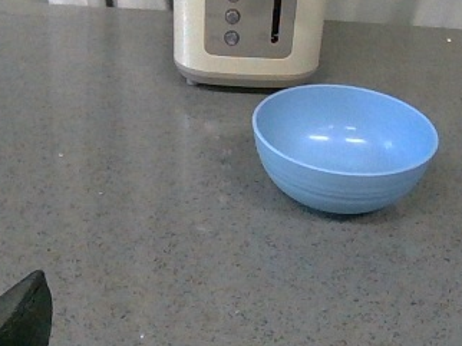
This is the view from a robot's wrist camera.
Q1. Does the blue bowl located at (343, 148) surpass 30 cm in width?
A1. no

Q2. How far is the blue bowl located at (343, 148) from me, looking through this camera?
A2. About 0.476 m.

